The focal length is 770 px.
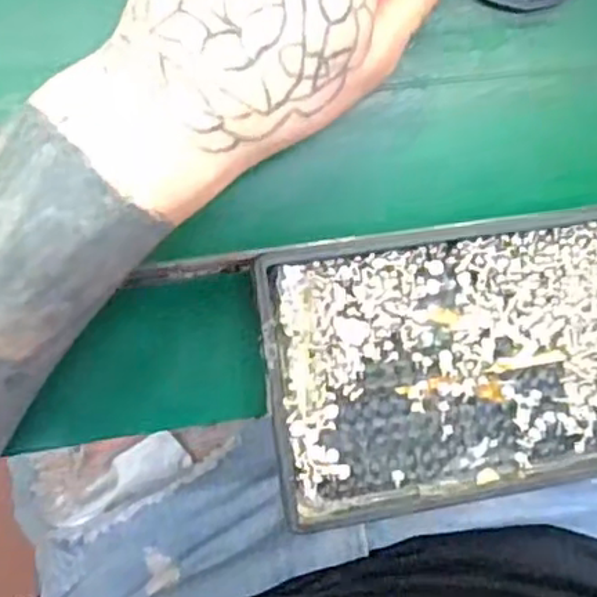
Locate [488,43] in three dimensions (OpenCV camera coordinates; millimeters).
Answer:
(70, -94, 277)

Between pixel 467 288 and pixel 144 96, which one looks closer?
pixel 144 96

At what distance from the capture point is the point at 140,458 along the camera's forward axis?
0.414 metres

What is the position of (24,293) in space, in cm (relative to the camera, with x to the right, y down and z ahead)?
(-7.2, -0.1, 20.3)

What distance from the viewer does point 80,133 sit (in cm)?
20.6

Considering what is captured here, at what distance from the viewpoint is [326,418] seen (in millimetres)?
263

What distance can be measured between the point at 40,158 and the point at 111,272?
3.7 cm

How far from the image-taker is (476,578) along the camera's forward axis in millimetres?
393

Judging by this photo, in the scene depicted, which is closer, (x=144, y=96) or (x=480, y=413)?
(x=144, y=96)

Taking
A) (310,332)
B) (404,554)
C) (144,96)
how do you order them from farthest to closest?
(404,554) > (310,332) > (144,96)

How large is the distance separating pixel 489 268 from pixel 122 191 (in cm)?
13.1

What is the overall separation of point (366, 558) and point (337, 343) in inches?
6.64

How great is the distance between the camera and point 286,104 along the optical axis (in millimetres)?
216

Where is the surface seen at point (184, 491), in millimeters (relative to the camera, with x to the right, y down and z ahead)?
(-62, 103, 429)

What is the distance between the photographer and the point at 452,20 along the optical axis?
0.884 feet

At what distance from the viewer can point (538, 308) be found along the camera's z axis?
0.271 m

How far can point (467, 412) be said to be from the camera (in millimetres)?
271

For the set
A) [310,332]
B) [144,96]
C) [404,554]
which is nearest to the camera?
[144,96]

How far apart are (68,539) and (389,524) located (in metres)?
0.171

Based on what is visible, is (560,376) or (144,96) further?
(560,376)

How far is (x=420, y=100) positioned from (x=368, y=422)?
0.115m

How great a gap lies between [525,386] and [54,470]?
0.280 m

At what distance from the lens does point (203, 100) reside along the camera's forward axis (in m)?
0.207
